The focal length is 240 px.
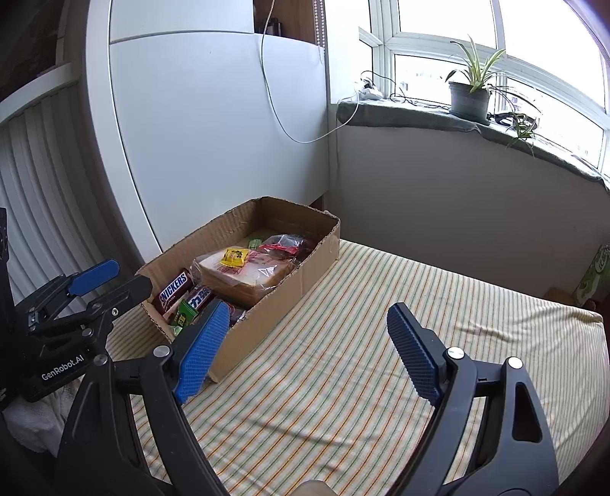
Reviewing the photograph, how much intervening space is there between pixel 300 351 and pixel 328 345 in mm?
31

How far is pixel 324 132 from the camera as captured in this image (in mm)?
706

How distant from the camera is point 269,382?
201mm

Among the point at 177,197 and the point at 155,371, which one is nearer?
the point at 155,371

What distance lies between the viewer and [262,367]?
21.6cm

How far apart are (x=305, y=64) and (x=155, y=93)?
0.438 m

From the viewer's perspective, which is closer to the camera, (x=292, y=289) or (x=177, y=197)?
(x=292, y=289)

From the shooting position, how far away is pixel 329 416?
17.1 centimetres

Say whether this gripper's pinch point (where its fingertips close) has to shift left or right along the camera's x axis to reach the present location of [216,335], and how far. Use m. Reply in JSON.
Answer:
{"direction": "left", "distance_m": 0.041}

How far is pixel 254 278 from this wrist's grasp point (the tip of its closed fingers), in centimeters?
13.2

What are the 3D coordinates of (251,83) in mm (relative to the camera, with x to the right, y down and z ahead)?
(-115, -330, 402)

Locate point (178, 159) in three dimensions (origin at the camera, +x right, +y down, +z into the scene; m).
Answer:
(-0.214, -0.136, 0.335)

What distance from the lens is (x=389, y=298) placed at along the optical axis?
282 millimetres

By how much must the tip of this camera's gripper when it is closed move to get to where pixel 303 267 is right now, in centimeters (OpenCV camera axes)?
(-0.4, -0.7, 12.8)

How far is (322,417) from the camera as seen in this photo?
170mm

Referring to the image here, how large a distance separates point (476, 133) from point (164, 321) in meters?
0.780

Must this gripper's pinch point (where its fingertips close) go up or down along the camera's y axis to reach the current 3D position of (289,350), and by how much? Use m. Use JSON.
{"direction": "down", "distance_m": 0.082}

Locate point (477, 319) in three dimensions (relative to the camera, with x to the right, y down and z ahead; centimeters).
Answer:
(22.2, 10.2, 23.1)

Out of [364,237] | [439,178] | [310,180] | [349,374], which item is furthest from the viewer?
[364,237]

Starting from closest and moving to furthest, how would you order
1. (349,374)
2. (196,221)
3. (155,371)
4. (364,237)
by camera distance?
(155,371) < (349,374) < (196,221) < (364,237)

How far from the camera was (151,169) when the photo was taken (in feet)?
0.974

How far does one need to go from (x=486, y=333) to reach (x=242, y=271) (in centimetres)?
31.2

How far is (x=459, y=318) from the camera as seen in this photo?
240mm

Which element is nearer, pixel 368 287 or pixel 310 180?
pixel 368 287

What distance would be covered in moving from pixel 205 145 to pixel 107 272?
0.972 feet

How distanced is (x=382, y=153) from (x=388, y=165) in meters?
0.043

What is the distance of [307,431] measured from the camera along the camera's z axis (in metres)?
0.158
